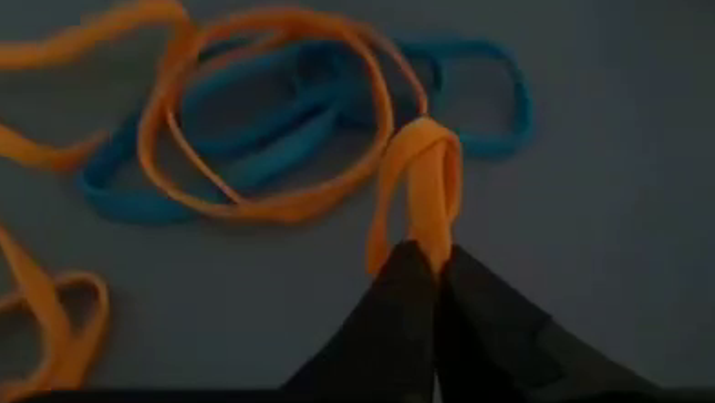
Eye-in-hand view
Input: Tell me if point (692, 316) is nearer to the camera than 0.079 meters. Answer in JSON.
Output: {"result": false}
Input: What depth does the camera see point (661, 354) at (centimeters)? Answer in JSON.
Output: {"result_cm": 15.4}
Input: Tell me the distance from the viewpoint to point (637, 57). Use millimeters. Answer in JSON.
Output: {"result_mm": 192}
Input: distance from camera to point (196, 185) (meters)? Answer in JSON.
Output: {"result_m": 0.152}
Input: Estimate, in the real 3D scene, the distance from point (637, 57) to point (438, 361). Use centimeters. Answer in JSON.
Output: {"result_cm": 15.1}
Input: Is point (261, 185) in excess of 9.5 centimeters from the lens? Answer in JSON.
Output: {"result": true}
